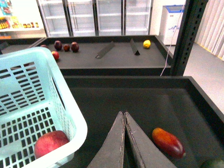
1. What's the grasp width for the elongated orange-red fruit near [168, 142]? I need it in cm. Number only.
6.8
